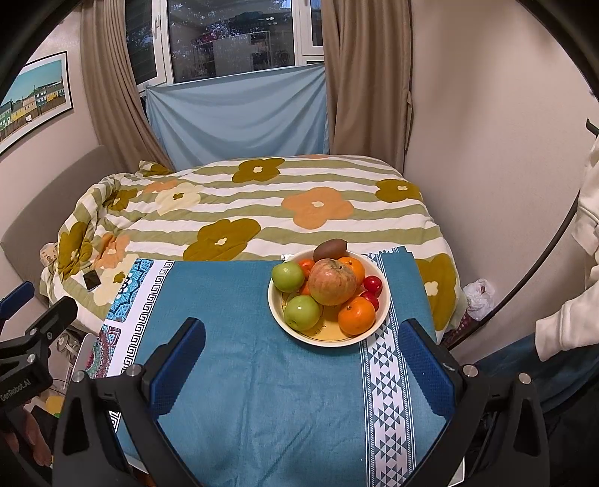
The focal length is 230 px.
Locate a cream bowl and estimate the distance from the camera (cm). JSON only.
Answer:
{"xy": [382, 313], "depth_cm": 32.9}

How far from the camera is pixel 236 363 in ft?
1.03

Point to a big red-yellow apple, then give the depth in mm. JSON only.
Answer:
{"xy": [332, 282], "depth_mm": 303}

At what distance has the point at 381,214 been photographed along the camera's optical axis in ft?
2.79

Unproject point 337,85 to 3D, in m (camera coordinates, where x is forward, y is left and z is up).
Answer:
(1.075, -0.226, 1.019)

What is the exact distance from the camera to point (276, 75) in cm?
112.4

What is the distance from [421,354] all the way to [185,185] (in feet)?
4.23

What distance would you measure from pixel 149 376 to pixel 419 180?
1414mm

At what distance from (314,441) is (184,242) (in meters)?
0.81

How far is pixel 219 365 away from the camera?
1.025 feet

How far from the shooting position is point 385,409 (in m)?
0.25

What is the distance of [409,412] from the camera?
0.24 m

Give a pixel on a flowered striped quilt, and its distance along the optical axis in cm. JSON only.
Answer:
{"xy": [262, 210], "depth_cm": 90.5}

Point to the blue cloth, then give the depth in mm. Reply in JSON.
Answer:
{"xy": [262, 375], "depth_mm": 302}

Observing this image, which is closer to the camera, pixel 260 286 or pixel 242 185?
pixel 260 286

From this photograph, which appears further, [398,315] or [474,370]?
[398,315]

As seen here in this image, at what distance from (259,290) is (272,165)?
94.5cm

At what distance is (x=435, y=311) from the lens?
1.869 feet

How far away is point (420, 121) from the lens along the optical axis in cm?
100.5

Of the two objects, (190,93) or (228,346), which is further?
(190,93)

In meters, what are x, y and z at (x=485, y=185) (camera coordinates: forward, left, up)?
(0.628, -0.706, 0.268)

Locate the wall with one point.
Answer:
(487, 150)

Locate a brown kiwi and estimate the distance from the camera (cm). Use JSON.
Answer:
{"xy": [330, 248], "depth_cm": 39.3}
